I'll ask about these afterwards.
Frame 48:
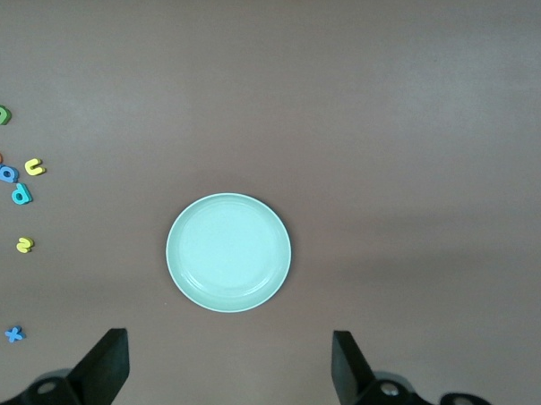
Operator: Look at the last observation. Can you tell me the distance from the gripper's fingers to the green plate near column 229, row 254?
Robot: 41.1 centimeters.
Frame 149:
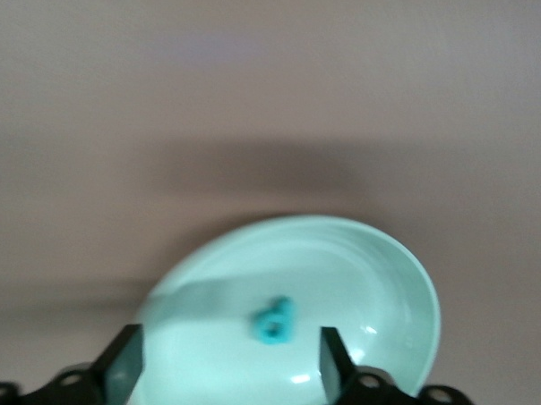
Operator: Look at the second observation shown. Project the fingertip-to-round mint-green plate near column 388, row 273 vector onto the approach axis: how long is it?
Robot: 5.9 centimeters.
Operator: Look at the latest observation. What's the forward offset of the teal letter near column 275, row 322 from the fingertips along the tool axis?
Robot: 5.7 centimeters.
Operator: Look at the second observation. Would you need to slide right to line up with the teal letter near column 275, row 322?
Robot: Yep.
